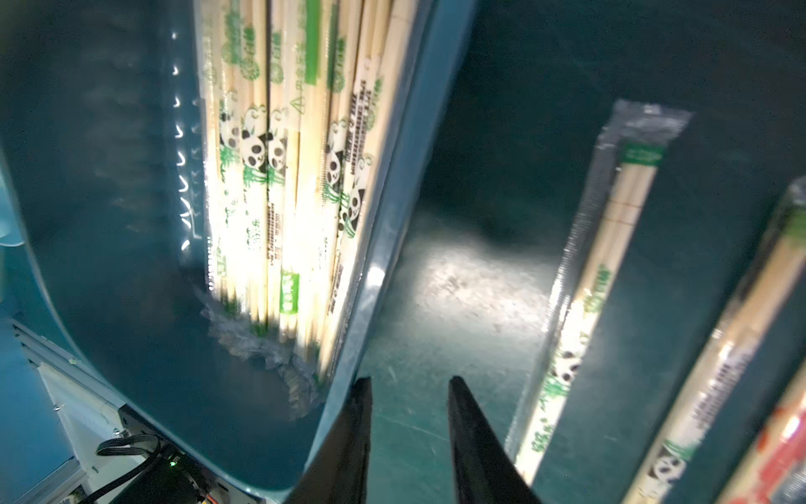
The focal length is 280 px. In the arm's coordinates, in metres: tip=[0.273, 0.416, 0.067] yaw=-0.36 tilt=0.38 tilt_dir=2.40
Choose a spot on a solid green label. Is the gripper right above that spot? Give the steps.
Solid green label: pixel (645, 154)
Where the gripper would land: (440, 316)
Gap right in the image ≈ 0.067 m
Gap up in the image ≈ 0.074 m
Image right, in the arm's axes = (cos(yaw), sin(yaw)) = (cos(-0.36), sin(-0.36)) = (0.936, -0.352)
Image up, in the arm's axes = (-sin(yaw), cos(yaw)) = (0.352, 0.936)
Move = gap right * image right + gap up * image up = 0.067 * (0.936, -0.352) + 0.074 * (0.352, 0.936) = (0.089, 0.046) m
New position = tip + move = (0.273, 0.416) + (0.089, 0.046) = (0.362, 0.462) m
Distance to move = sqrt(0.089^2 + 0.046^2) = 0.100 m
Lined up (within 0.02 m)? 0.100 >= 0.02, so no
